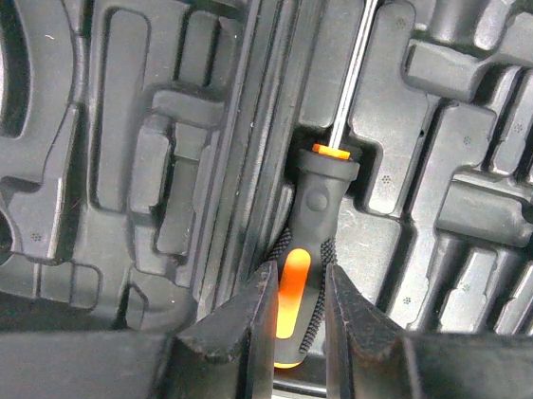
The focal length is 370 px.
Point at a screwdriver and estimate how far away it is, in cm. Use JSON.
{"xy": [304, 248], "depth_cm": 14.3}
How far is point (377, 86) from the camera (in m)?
0.139
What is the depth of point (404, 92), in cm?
14.0
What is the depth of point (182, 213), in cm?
14.8
